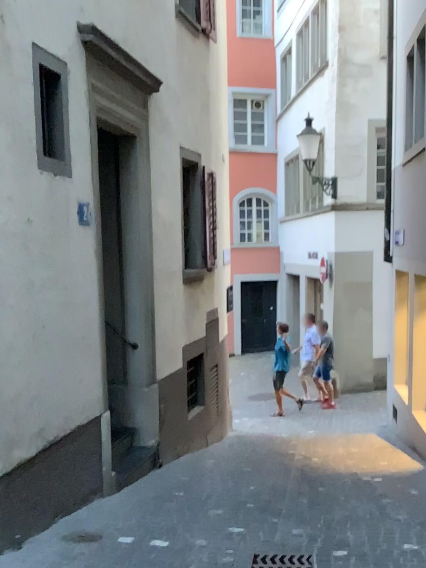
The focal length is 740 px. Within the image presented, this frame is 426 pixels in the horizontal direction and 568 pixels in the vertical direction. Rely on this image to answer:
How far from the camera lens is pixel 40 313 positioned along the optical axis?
16.3 ft

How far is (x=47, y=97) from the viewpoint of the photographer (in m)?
5.13

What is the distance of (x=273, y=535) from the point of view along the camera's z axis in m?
4.67

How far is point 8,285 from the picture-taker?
442cm

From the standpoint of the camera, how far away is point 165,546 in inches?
173

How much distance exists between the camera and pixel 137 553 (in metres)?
4.24
